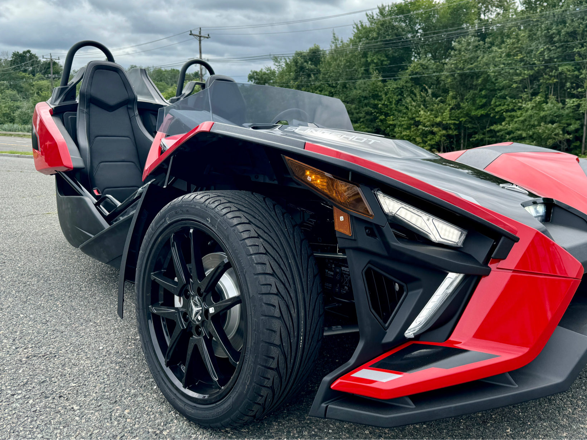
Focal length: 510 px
<question>Tell me the distance between the hood at x=425, y=168 and the red body panel at x=490, y=307. (Unit: m) A rough figure will do. Return JSON.</question>
<answer>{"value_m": 0.5}</answer>
<question>Tell me the distance between point x=554, y=292 and point x=501, y=334. (Unit: m) A rough figure will do. Return JSON.</question>
<answer>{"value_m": 0.2}</answer>
<question>Tell me the distance between point x=440, y=217 and the black front bumper at x=509, y=386. (Unit: m) A rough figure will do. Return JSON.</question>
<answer>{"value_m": 0.5}</answer>
<question>I want to know how far the black front bumper is from the camera. (Unit: m) A rough figure will do. Return JSON.</question>
<answer>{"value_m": 1.4}</answer>
<question>Which of these two is further from the camera: the red body panel at x=490, y=307, the hood? Return JSON.</question>
<answer>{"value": "hood"}</answer>
<question>Estimate the distance from the camera to point x=440, y=217. (Unit: m) A rough figure will do. Return JSON.</question>
<answer>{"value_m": 1.4}</answer>
